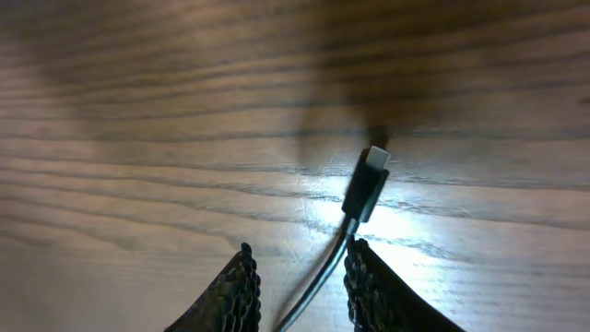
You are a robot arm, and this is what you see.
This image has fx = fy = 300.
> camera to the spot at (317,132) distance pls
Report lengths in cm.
Approximately 11.8 cm.
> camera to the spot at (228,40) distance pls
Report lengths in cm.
Approximately 11.4 cm.
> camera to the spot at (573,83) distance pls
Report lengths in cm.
Approximately 8.9 cm.
